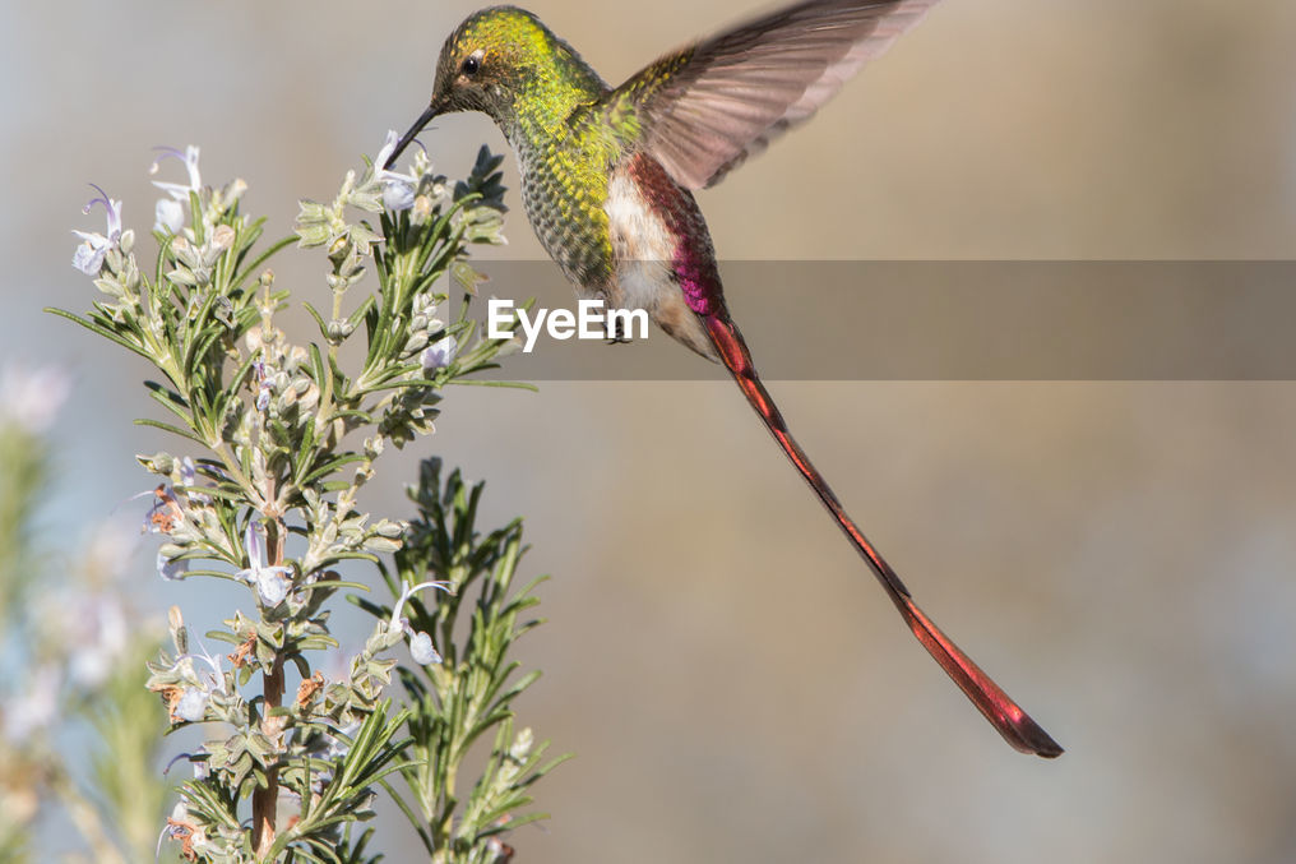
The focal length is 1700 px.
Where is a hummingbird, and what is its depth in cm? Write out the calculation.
Position in the image: (684, 149)
Edges: (514, 7), (1024, 752)
Size in pixels = √((1024 - 514)² + (752 - 7)²) = 903 px
Real size ≈ 16.0 cm
Distance = focal length × real size / size in pixels = 1700 × 16.0 / 903 = 30.1 cm
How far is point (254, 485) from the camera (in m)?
0.212
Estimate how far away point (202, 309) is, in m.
0.212
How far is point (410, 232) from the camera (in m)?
0.232
